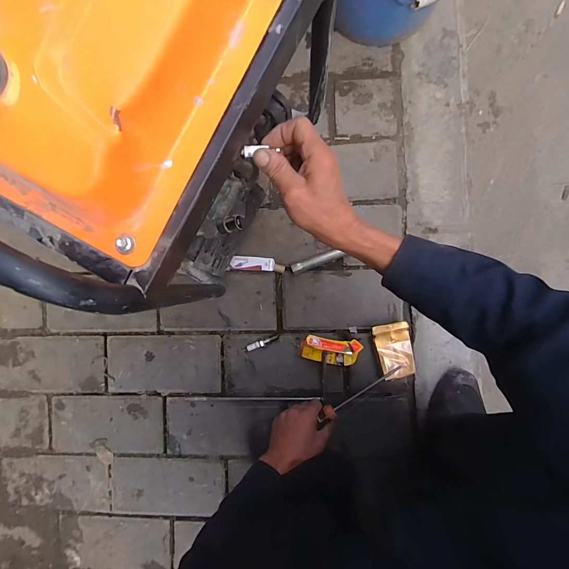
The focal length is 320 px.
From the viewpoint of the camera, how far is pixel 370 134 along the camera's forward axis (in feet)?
2.09

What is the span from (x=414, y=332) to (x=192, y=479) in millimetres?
546

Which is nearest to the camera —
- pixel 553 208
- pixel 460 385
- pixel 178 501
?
pixel 460 385

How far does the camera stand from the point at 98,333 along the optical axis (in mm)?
679

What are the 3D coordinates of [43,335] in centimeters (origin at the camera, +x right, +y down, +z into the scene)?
(-52.0, 11.0, 69.5)

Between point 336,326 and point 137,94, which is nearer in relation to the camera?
point 137,94

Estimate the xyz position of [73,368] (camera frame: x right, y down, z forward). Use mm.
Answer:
(-446, 177, 680)

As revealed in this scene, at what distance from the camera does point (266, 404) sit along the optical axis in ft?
2.13

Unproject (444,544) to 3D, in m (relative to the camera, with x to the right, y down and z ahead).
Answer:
(0.281, 0.457, 0.566)

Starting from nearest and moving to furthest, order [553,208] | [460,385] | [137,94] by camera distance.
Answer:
[137,94] → [460,385] → [553,208]

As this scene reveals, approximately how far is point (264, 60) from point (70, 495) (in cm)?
89.0

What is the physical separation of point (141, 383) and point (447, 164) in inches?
29.90

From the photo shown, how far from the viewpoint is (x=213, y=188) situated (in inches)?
11.58

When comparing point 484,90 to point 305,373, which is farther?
point 484,90

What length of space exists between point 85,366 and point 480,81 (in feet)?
3.82

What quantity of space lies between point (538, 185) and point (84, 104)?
96.0 cm

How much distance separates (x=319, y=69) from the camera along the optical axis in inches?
16.88

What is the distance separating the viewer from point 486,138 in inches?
31.69

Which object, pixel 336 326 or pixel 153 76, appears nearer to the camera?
pixel 153 76

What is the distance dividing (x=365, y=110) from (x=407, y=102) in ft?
0.28

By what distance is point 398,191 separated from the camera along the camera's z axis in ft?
2.09

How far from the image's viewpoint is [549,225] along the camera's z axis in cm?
78.8

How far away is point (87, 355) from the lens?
26.59 inches
